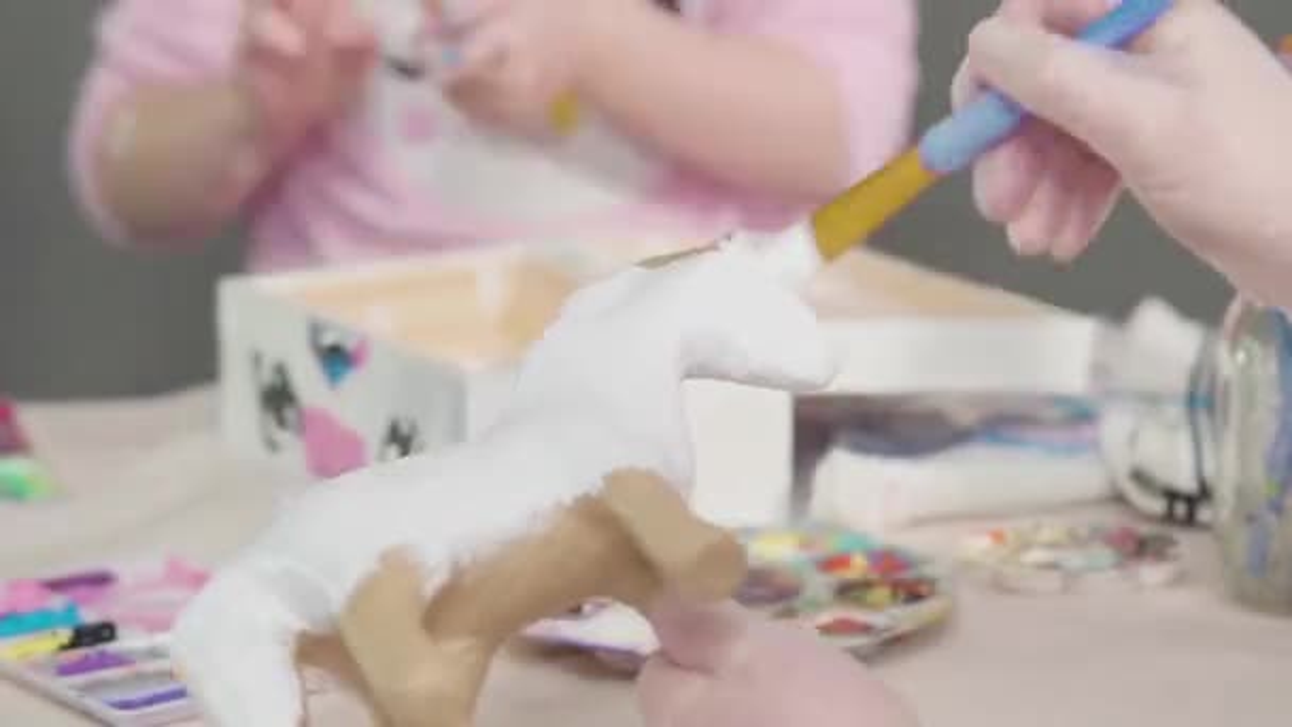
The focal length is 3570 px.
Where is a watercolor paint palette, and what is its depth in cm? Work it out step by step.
Location: (789, 589)
Edges: (530, 632), (942, 577)
Size in pixels = sqrt((942 - 530)^2 + (632 - 577)^2) = 416 px
Physical size: about 16.7 cm
Depth = focal length * physical size / size in pixels = 3570 * 16.7 / 416 = 143.3 cm
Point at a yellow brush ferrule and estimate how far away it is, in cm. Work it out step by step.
Location: (870, 205)
Edges: (817, 245), (923, 164)
Size in pixels = sqrt((923 - 817)^2 + (245 - 164)^2) = 133 px
Physical size: about 4.6 cm
Depth = focal length * physical size / size in pixels = 3570 * 4.6 / 133 = 123.5 cm
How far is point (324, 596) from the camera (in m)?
1.099
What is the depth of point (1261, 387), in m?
1.468
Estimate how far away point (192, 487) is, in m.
1.643
